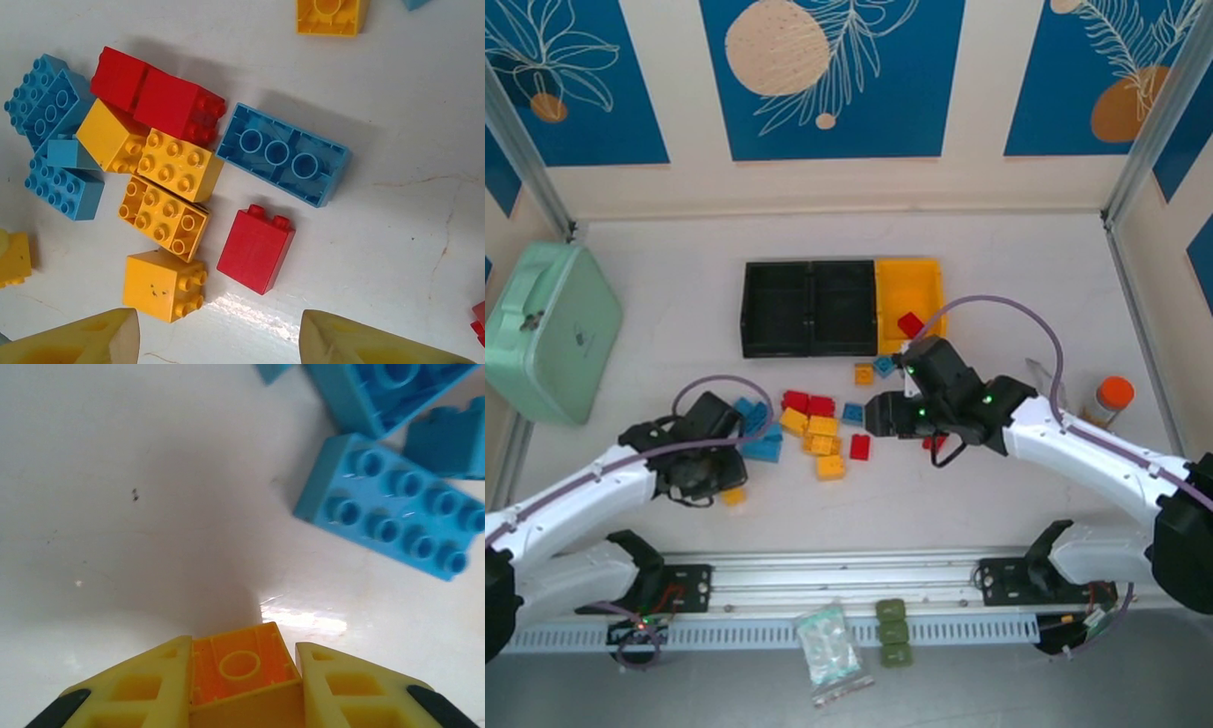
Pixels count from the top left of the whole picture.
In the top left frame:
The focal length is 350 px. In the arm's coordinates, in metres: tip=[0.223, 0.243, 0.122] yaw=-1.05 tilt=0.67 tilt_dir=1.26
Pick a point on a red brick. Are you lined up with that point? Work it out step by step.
Red brick: at (255, 249)
Spot straight below the gripper: (312, 265)
Gap right in the image ≈ -0.028 m
Gap up in the image ≈ 0.009 m
Image right, in the arm's axes = (cos(yaw), sin(yaw)) = (cos(-1.05), sin(-1.05)) = (0.498, -0.867)
Image up, in the arm's axes = (-sin(yaw), cos(yaw)) = (0.867, 0.498)
Move = gap right · image right + gap up · image up = -0.028 · (0.498, -0.867) + 0.009 · (0.867, 0.498) = (-0.006, 0.029) m
Target = tip + move = (0.223, 0.243) + (-0.006, 0.029) = (0.217, 0.272) m
Length of the move = √((-0.006)² + 0.029²) = 0.030 m
Lined up (within 0.02 m)? 0.030 ≥ 0.02, so no
